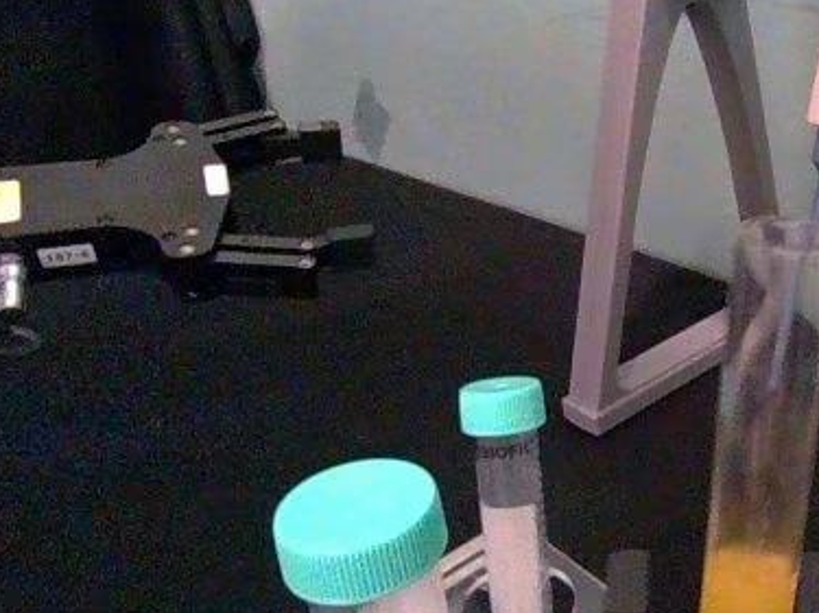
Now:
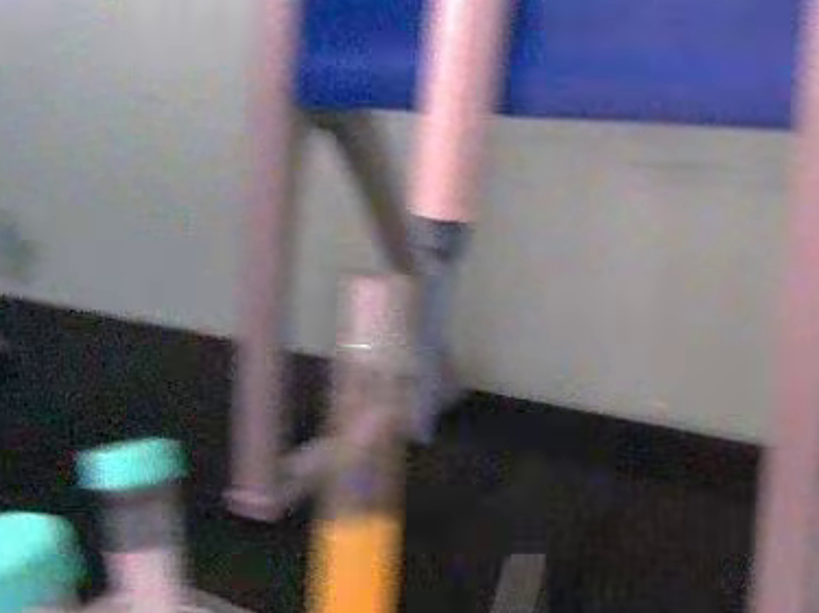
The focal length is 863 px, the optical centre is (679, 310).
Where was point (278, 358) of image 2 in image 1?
[625, 261]
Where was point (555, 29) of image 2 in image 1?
out of view
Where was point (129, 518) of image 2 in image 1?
[500, 468]
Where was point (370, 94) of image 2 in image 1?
out of view
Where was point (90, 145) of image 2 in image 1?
[441, 19]
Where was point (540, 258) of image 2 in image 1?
out of view
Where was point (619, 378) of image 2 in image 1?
out of view
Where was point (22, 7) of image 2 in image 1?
out of view
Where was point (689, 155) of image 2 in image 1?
out of view
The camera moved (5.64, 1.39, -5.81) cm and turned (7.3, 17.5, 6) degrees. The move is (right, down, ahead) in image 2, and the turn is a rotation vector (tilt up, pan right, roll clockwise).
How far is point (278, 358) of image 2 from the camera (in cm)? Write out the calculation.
Same point in image 1: (625, 261)
Lens distortion: small
Without the rotation = (625, 261) rotated by (-7.3, -17.5, -6) degrees = (347, 393)
Shift in x = 347 - 278 = 69 px
Pixels from centre = 347 - 679 = -332 px
Depth = (focal length × move right - pixels from centre × move ahead) / shift = (863 × 5.64 - (-332) × (-5.81)) / 69 = (4867.32 - 1928.92) / 69 = 2938.4 / 69 = 42.6 cm
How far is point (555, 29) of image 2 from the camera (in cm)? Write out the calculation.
Same point in image 1: out of view, so can't triangulate
Estimated depth ≈ 35.1 cm
